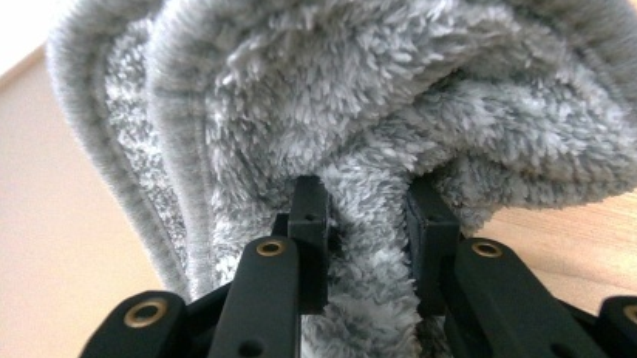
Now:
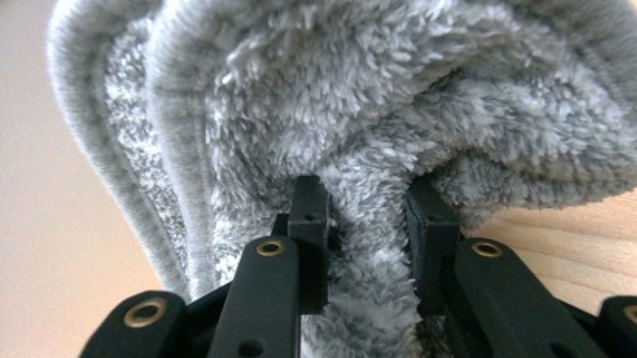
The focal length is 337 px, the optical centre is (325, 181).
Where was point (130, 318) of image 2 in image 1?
on the gripper
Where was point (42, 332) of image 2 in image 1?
[37, 344]
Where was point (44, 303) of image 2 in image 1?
[39, 313]
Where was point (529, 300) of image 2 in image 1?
on the gripper
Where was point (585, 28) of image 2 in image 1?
moved
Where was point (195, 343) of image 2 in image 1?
on the gripper
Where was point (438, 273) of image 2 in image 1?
on the gripper
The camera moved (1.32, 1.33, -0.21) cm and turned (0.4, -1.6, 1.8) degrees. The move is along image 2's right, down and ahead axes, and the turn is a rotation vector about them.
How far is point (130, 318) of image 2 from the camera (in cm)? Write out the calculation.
Same point in image 1: it moves with the camera, so can't triangulate
Depth ~ 5.7 cm
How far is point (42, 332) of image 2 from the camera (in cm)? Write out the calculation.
Same point in image 1: (37, 344)
Lens distortion: small
With the camera's turn undone = (37, 344) rotated by (-0.4, 1.6, -1.8) degrees = (57, 352)
Disparity in y = 352 - 332 = 20 px
Pixels from centre = 352 - 181 = 171 px
Depth = (focal length * move down - pixels from centre * move ahead) / disparity = (337 * 1.33 - 171 * (-0.21)) / 20 = (448.21 - (-35.91)) / 20 = 484.12 / 20 = 24.2 cm
